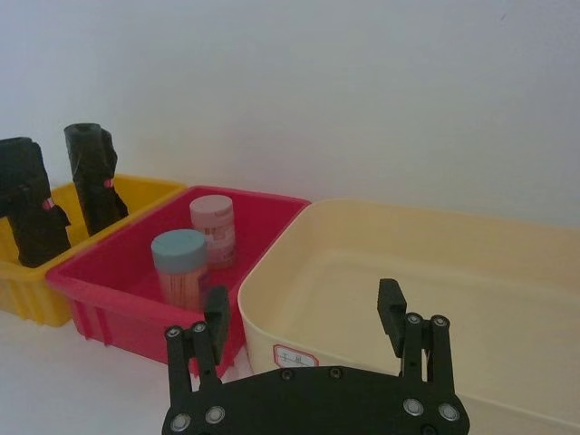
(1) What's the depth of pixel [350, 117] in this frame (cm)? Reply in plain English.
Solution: Maybe 46.1 centimeters.
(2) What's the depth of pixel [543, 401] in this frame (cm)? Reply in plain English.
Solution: Maybe 28.4 centimeters.
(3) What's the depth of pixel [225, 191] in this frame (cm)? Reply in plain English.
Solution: Maybe 47.4 centimeters.
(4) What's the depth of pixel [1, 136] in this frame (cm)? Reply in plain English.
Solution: Maybe 66.5 centimeters.
